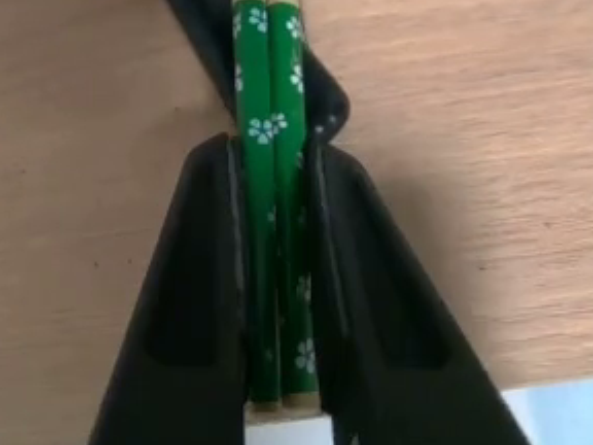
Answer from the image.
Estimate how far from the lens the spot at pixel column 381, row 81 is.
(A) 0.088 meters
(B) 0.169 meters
(B)
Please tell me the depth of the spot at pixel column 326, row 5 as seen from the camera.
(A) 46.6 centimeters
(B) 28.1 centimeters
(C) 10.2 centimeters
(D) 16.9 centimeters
(D)
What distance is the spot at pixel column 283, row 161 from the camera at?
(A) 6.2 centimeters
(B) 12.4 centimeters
(B)
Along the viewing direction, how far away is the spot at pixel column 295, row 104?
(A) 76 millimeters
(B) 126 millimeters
(B)
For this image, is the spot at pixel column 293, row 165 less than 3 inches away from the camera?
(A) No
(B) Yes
(A)
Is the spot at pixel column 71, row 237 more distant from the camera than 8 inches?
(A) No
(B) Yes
(A)
